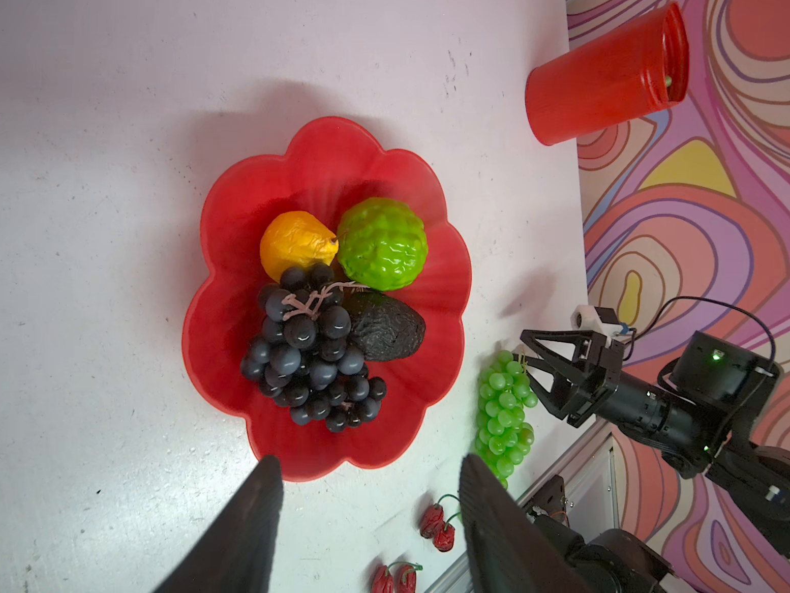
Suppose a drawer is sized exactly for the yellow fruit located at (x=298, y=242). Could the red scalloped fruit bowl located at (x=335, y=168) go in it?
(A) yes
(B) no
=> B
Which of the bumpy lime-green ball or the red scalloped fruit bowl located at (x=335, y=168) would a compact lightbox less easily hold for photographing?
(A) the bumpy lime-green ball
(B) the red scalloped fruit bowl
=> B
